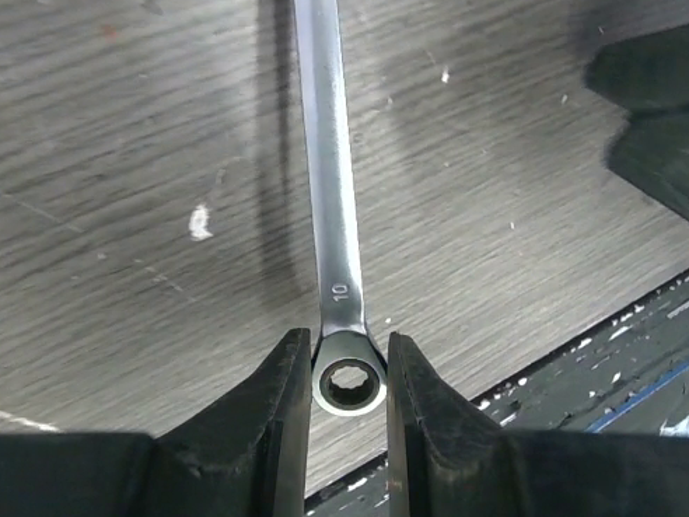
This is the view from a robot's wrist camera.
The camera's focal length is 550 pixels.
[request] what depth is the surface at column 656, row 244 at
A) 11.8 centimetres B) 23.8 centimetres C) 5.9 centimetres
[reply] B
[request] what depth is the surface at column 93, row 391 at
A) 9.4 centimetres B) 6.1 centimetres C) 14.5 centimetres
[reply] C
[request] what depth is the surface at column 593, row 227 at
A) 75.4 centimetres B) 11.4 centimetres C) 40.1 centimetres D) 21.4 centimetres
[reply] D
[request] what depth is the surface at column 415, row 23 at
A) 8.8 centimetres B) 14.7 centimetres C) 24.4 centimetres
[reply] B
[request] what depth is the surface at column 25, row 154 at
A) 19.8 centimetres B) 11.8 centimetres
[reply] B
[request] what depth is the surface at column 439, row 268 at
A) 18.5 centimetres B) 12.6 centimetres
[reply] A
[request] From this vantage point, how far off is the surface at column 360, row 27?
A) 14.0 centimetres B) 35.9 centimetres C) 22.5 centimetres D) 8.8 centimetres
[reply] A
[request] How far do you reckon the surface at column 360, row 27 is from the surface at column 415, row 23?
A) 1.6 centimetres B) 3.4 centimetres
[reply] A
